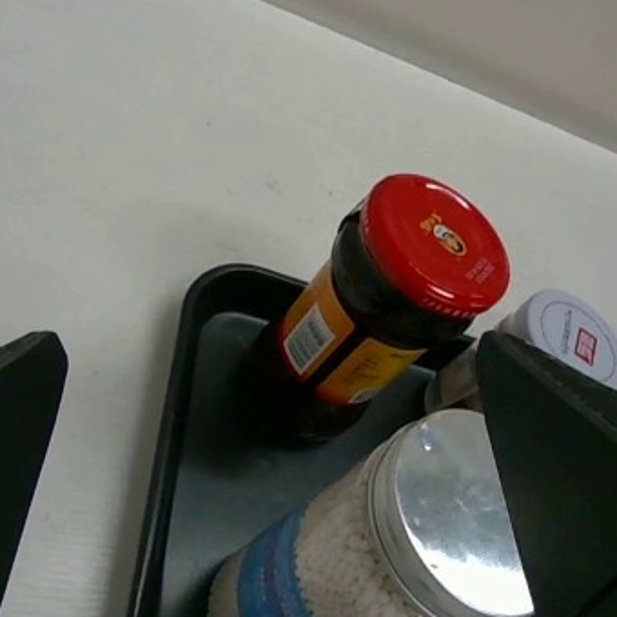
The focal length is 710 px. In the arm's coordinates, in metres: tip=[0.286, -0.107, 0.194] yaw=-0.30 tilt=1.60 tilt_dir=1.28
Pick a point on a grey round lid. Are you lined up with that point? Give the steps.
Grey round lid: pixel (441, 523)
Where the gripper would land if lowered vertically: (72, 591)
Offset right in the picture ≈ 0.065 m
Offset up in the picture ≈ -0.015 m (measured in the arm's xy plane; from this camera angle, the point appears above the landing spot)
Picture right, in the arm's axes = (cos(yaw), sin(yaw)) = (cos(-0.30), sin(-0.30)) = (0.955, -0.296)
Picture up, in the arm's axes = (-sin(yaw), cos(yaw)) = (0.296, 0.955)
Move = offset right × picture right + offset up × picture up = 0.065 × (0.955, -0.296) + (-0.015) × (0.296, 0.955) = (0.058, -0.034) m
New position = tip + move = (0.286, -0.107) + (0.058, -0.034) = (0.344, -0.141) m
Length of the move = √(0.058² + (-0.034)²) = 0.067 m
Lined up (within 0.02 m)? 0.067 ≥ 0.02, so no
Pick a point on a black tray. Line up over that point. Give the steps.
Black tray: pixel (220, 487)
Where the gripper would land if lowered vertically: (72, 591)
Offset right in the picture ≈ 0.057 m
Offset up in the picture ≈ 0.052 m
Picture right, in the arm's axes = (cos(yaw), sin(yaw)) = (cos(-0.30), sin(-0.30)) = (0.955, -0.296)
Picture up, in the arm's axes = (-sin(yaw), cos(yaw)) = (0.296, 0.955)
Move = offset right × picture right + offset up × picture up = 0.057 × (0.955, -0.296) + 0.052 × (0.296, 0.955) = (0.070, 0.033) m
New position = tip + move = (0.286, -0.107) + (0.070, 0.033) = (0.356, -0.074) m
Length of the move = √(0.070² + 0.033²) = 0.077 m
Lined up to begin with (within 0.02 m)? 0.077 ≥ 0.02, so no
